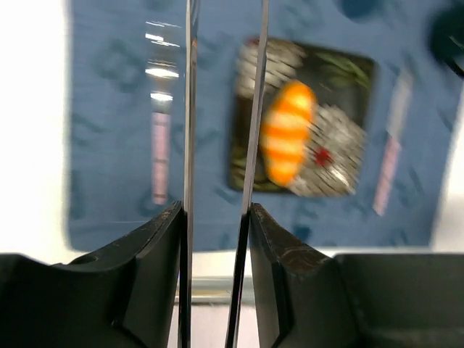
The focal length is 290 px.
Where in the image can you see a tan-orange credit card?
Not found

